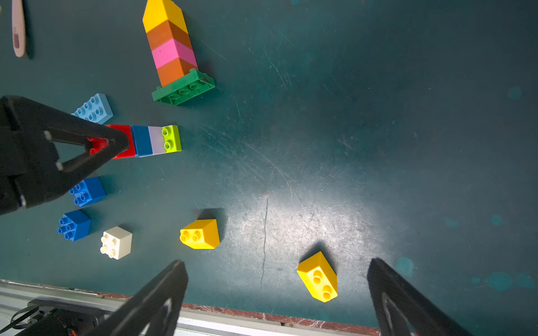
[request] you need to point at the loose yellow brick at [319, 276] - up or down in your camera picture?
[reply] down
[request] Advance the TCP 9.5 centimetres along its approach direction: would it remain short of the loose yellow brick at [319, 276]? Answer yes or no.
[reply] No
[request] Right or left: which way to slide the gripper toward the loose yellow brick at [319, 276]?
[reply] right
